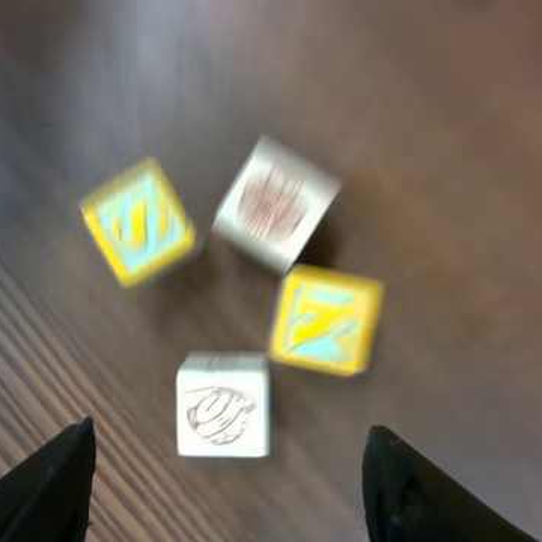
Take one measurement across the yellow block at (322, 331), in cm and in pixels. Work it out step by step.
True size ≈ 3.3 cm
Endpoints: (314, 370), (336, 273)
Apparent size = √((336 - 314)² + (370 - 273)²) = 99 px
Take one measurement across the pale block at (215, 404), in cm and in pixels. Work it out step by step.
True size ≈ 3.0 cm
Endpoints: (178, 404), (268, 404)
Apparent size = 268 - 178 = 90 px
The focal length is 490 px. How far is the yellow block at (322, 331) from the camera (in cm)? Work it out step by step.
Distance = focal length × true size / apparent size = 490 × 3.3 / 99 = 16.3 cm
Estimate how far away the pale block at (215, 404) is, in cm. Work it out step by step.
Distance = focal length × true size / apparent size = 490 × 3.0 / 90 = 16.3 cm
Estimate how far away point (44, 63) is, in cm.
19.4
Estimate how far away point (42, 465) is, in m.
0.073
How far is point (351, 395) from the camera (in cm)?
19.0
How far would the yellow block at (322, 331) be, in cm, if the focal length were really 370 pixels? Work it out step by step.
Distance = focal length × true size / apparent size = 370 × 3.3 / 99 = 12.3 cm
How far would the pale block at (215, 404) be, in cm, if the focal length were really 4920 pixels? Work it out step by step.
Distance = focal length × true size / apparent size = 4920 × 3.0 / 90 = 164.0 cm
